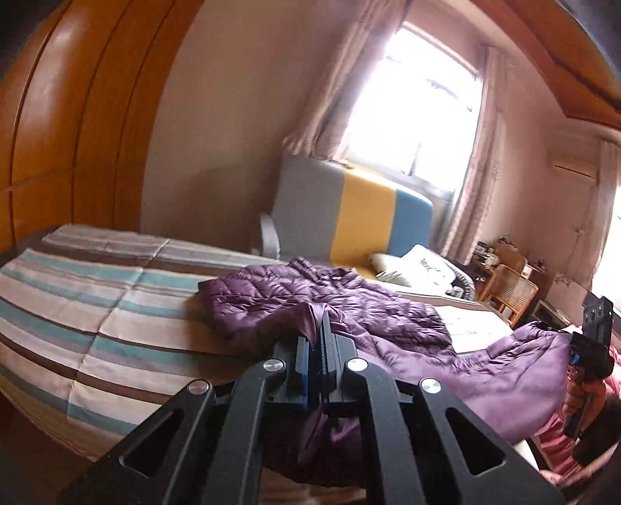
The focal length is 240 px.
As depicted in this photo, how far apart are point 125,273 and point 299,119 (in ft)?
4.350

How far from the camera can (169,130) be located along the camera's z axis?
123.6 centimetres

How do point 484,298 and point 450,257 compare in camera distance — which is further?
point 450,257

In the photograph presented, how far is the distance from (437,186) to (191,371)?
2.065 m

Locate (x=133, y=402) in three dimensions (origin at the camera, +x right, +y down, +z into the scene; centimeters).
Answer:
(-20.1, 16.3, 17.9)

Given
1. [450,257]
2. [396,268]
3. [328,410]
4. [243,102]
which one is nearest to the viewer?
[328,410]

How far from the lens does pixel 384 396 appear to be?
62mm

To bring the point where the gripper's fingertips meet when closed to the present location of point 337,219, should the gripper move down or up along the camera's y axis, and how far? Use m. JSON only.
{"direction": "up", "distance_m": 0.254}

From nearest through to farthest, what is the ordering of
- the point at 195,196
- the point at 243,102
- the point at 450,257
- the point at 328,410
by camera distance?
the point at 328,410 < the point at 243,102 < the point at 195,196 < the point at 450,257

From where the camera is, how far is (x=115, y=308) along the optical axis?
30.2cm

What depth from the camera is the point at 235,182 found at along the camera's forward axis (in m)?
1.457

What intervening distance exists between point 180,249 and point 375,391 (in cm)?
60.8

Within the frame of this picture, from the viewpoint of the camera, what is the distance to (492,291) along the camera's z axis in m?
1.462

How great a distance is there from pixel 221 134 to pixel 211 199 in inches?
17.28

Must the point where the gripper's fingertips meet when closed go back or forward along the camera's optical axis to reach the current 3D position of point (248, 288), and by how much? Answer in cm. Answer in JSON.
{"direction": "forward", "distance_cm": 27.0}

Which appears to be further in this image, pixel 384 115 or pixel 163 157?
pixel 384 115

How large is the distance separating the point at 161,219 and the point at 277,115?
1067 mm

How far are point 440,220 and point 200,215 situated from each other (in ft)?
6.146

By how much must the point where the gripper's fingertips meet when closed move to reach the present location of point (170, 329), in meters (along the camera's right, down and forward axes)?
(-0.215, 0.075, 0.185)

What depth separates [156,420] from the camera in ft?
0.153

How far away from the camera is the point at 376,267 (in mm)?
1318

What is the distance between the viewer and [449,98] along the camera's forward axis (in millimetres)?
1429

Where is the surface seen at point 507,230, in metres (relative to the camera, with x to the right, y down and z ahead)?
(2.197, -0.309, 1.970)

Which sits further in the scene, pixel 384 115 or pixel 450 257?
pixel 450 257

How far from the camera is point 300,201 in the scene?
1.262 metres

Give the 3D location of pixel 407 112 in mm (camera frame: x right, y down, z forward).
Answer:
(750, -1127, 1481)

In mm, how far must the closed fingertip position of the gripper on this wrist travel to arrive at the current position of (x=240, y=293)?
274
